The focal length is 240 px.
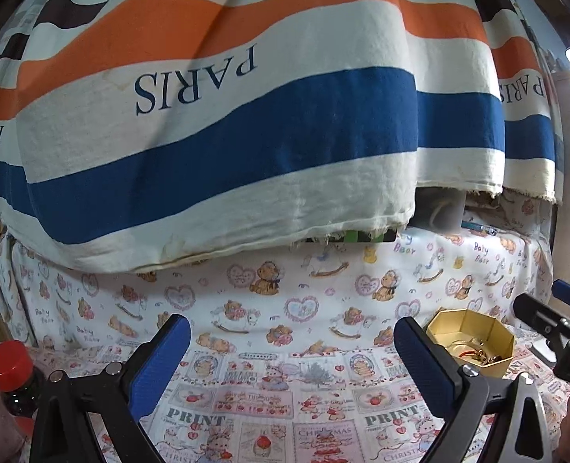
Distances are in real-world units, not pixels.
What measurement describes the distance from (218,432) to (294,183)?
20.0cm

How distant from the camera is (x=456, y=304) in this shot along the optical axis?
0.26m

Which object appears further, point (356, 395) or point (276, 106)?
point (356, 395)

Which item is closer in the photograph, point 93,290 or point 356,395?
point 356,395

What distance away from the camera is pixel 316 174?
5.76 inches

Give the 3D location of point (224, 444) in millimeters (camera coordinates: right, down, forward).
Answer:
(-48, 163, 128)

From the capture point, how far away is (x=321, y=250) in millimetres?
234

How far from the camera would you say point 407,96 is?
0.445 ft

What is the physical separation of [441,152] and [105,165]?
320 mm

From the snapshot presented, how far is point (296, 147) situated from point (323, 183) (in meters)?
0.03

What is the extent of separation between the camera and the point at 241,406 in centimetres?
17.1

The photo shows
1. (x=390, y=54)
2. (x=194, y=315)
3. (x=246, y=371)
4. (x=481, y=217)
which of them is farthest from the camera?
(x=481, y=217)

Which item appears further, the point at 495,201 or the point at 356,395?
the point at 495,201

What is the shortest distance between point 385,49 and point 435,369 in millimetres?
193

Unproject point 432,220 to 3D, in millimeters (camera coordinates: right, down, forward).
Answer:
(183, -17, 261)

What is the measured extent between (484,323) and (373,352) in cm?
17.1

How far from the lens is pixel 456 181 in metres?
0.20

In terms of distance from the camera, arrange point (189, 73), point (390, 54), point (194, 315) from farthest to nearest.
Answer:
point (194, 315), point (189, 73), point (390, 54)

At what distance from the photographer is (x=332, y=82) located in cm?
13.4

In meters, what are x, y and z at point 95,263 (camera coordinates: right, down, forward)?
(-0.183, 0.027, 0.178)

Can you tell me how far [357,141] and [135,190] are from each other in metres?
0.18

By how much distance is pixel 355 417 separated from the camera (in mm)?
160

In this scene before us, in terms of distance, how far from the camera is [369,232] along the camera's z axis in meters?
0.15
